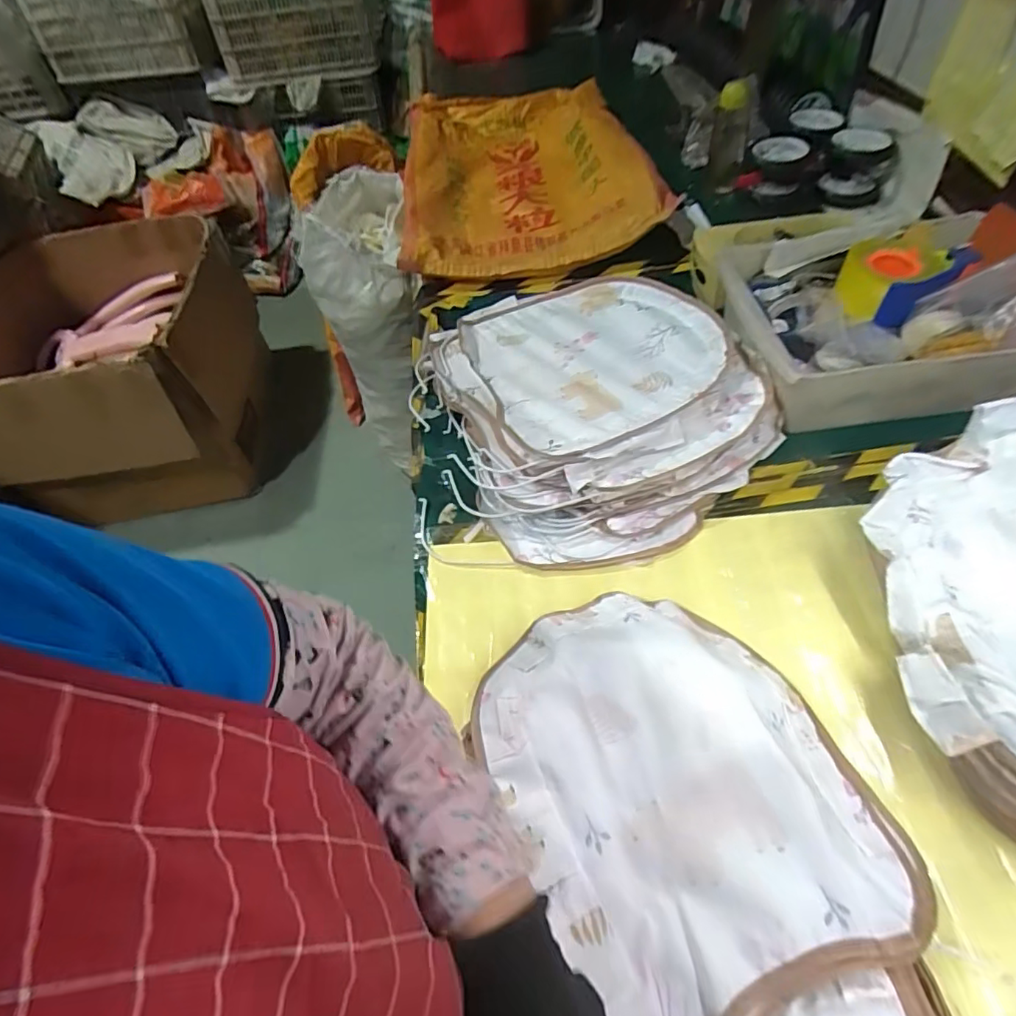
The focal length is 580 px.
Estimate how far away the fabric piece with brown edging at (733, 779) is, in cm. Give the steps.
Edge pixels: (532, 871), (928, 871)
Physical size ≈ 37.0 cm
Size in the image = 928 − 532 = 396 px
Depth = focal length × physical size / size in the image = 580 × 37.0 / 396 = 54.2 cm
